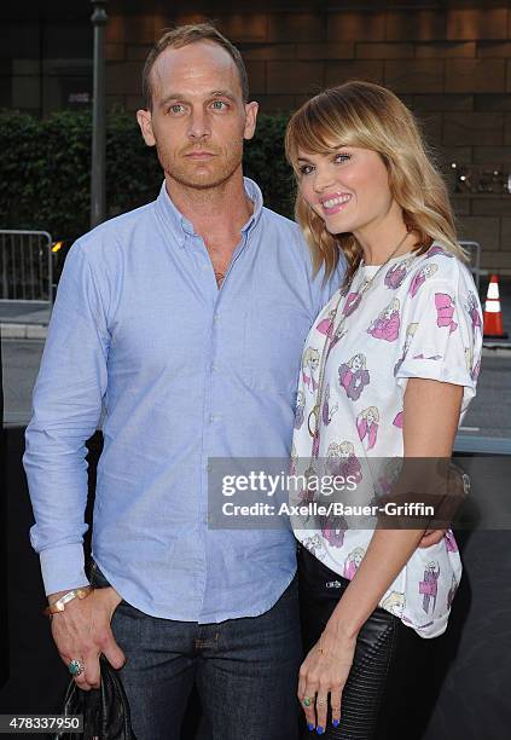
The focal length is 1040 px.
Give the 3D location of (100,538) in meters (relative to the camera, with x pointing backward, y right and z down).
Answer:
(-2.12, -0.31, 0.34)

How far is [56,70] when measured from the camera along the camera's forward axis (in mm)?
24125

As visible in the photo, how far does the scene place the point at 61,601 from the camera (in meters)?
2.05

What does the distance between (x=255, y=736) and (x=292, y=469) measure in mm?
544

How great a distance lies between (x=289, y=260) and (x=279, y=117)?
49.1ft

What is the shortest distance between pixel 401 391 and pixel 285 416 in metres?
0.35

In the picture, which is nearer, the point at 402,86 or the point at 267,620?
the point at 267,620

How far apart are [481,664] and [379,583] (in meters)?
0.77

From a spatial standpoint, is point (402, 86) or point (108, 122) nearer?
point (108, 122)

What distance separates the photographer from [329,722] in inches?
75.0

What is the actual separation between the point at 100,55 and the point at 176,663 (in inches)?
500

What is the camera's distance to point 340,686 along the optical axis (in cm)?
185

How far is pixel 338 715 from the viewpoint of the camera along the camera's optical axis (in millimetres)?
1879

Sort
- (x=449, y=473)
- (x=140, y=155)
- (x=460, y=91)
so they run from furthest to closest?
(x=460, y=91)
(x=140, y=155)
(x=449, y=473)

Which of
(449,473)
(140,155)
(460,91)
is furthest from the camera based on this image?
(460,91)

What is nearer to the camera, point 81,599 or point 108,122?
point 81,599

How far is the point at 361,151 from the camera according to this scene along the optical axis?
196cm

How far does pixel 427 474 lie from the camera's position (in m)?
1.84

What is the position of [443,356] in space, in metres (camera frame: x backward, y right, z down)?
(-1.76, 0.32, -0.02)

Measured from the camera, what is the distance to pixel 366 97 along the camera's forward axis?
194cm

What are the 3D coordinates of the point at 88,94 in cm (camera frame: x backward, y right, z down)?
(-2402, -385, -635)

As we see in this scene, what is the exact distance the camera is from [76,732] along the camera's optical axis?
206 cm

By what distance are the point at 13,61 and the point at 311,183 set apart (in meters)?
23.9
